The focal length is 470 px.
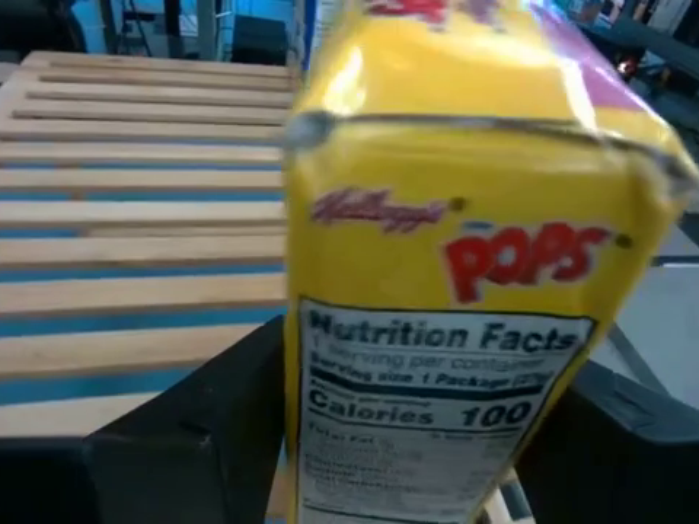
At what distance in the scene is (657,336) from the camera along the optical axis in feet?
5.490

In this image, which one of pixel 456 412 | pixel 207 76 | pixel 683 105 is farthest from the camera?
pixel 683 105

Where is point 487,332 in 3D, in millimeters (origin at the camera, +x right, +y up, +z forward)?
(18, -9, 62)

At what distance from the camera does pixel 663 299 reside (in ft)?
6.040

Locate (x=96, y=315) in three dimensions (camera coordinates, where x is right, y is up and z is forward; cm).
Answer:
(-9.3, -1.9, 17.4)

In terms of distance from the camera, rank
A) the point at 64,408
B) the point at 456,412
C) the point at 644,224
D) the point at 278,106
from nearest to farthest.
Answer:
1. the point at 644,224
2. the point at 456,412
3. the point at 64,408
4. the point at 278,106

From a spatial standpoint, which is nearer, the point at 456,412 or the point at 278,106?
the point at 456,412

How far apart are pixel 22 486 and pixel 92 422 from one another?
128mm

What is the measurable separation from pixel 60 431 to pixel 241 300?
0.071 meters

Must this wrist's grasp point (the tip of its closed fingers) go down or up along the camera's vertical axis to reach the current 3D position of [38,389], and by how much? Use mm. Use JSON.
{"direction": "down", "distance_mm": 25}

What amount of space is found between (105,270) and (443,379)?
0.551 ft

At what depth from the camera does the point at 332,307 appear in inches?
2.42

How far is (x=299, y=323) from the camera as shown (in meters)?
0.066

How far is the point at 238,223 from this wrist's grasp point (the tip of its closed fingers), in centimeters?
13.4

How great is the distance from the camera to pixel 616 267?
5.5cm

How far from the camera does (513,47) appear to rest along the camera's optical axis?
6.5 centimetres

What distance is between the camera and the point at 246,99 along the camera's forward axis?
13.27 inches

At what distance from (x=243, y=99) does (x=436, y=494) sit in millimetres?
308

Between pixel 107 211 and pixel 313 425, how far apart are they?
0.181 m

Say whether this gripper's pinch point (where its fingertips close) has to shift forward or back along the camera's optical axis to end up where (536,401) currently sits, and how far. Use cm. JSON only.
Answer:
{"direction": "back", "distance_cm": 3.8}

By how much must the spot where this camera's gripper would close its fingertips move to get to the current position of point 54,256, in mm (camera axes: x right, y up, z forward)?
(-129, 20, 79)

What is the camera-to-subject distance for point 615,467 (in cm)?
6.2

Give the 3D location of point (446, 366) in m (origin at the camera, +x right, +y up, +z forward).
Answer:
(0.014, -0.015, 0.067)

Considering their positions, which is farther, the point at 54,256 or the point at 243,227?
the point at 243,227

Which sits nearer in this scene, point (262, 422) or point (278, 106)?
point (262, 422)

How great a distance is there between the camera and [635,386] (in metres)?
0.071

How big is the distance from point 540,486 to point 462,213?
57 millimetres
